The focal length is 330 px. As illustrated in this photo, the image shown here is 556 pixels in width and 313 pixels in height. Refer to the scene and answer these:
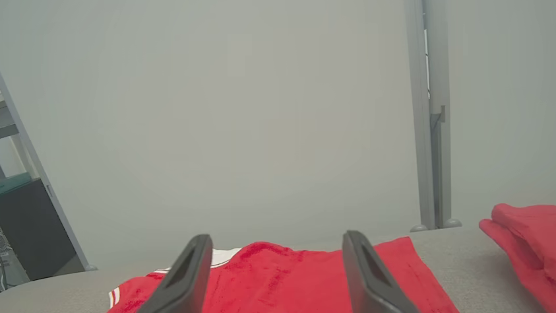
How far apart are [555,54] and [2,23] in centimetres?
116.7

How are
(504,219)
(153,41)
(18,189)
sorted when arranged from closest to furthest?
(504,219) → (153,41) → (18,189)

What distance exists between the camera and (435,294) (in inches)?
12.00

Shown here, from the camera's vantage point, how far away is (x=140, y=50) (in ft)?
2.48

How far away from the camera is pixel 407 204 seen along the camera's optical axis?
0.74 metres

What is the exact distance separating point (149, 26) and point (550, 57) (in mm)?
789

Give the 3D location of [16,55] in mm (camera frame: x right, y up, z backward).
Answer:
(-625, 240, -806)

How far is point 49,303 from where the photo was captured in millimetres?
468

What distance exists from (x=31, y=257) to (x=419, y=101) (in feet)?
5.72

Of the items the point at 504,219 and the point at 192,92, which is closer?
the point at 504,219

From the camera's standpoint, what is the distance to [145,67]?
763 mm

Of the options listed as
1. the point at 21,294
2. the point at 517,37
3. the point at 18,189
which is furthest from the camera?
the point at 18,189

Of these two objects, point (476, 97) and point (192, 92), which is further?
point (192, 92)

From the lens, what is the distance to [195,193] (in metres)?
0.81

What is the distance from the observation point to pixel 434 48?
668 millimetres

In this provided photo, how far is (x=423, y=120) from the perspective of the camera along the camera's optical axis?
69.7cm

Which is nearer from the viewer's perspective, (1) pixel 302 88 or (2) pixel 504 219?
(2) pixel 504 219

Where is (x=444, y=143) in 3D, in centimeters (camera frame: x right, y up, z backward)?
(34.8, 2.6, -70.0)

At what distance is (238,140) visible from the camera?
30.19 inches

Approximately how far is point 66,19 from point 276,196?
61.0cm

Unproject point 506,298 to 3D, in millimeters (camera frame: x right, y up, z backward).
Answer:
(217, -132, -290)

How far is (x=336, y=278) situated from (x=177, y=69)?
1.915ft

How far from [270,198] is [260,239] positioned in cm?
11.6
